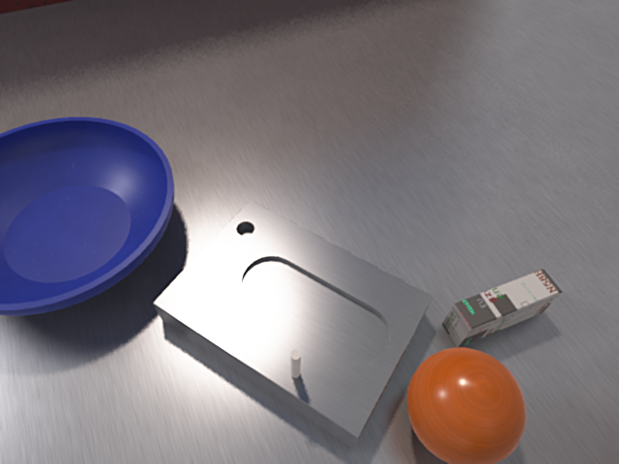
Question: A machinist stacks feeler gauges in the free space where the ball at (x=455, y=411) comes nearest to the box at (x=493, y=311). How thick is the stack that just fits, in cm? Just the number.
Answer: 1.8

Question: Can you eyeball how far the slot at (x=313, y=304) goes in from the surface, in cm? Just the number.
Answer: 0.5

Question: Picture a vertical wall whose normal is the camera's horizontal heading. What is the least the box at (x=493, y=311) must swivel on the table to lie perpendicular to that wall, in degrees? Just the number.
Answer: 65

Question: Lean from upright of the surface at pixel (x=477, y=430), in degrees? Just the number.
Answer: 53

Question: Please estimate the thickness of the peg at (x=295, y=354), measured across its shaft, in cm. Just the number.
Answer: 0.6

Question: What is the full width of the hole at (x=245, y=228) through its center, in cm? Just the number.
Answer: 1.4

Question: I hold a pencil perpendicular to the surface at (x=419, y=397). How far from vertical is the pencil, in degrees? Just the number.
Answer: 66

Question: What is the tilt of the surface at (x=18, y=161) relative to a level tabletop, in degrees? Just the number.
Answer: 46

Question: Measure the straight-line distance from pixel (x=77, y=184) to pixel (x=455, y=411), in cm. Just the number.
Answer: 34.7

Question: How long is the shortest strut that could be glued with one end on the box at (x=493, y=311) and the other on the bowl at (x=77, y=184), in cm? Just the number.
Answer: 21.1

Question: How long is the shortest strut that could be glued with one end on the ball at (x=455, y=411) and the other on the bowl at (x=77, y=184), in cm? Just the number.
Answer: 19.5

